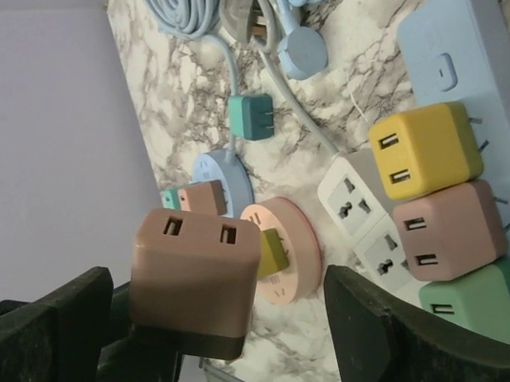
### Does moving the green plug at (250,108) a short way to the left in the image take it farther from the light blue power strip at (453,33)?
yes

### To set a block down between the green plug and the yellow charger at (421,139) in the image, which side of the green plug should it go on, right or left?
right

### Turn this picture through a full turn: is the yellow charger then on the left or right of it?
right

### Suppose the image is rotated 180 degrees. Which of the light blue power strip or the yellow charger would end up nearer the top edge?
the yellow charger

### Dragging both straight at the camera, does the yellow charger reach it before the green plug?
yes

